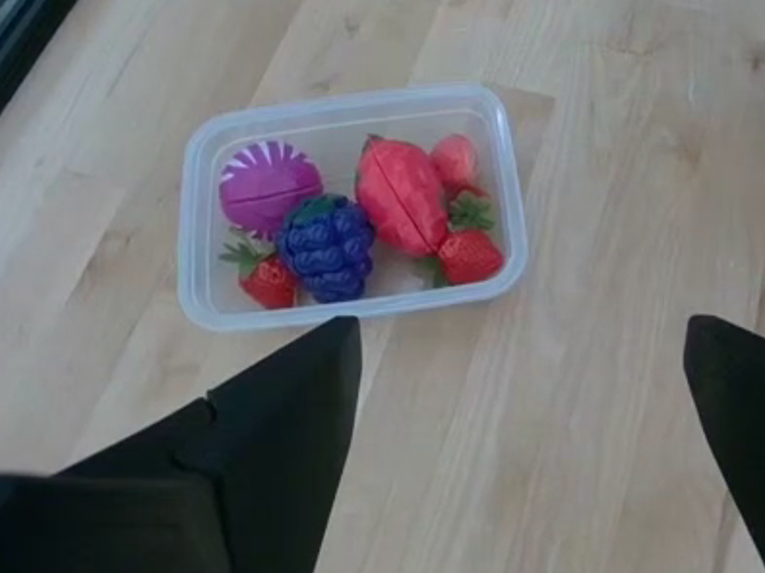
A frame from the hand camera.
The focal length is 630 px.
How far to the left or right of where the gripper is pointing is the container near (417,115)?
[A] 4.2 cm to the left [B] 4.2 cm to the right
[A] 4.2 cm to the left
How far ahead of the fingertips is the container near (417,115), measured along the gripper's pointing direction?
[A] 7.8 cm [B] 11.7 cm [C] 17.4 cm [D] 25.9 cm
[D] 25.9 cm
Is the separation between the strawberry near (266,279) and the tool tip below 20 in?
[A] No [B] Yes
[B] Yes
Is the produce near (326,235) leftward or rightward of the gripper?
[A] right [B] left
[B] left
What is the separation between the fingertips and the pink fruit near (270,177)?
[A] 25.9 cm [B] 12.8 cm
[A] 25.9 cm
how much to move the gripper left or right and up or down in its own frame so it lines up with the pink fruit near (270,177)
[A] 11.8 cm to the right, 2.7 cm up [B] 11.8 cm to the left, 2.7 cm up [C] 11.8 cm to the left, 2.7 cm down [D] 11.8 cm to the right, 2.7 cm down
[C] 11.8 cm to the left, 2.7 cm down
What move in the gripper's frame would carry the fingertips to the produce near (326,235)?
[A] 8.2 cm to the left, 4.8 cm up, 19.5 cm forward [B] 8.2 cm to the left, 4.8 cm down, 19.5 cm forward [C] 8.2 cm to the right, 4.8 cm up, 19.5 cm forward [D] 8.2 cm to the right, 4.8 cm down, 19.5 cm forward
[B] 8.2 cm to the left, 4.8 cm down, 19.5 cm forward
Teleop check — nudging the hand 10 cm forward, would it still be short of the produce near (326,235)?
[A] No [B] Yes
[B] Yes
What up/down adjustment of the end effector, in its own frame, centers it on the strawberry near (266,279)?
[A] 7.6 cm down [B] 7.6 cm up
[A] 7.6 cm down
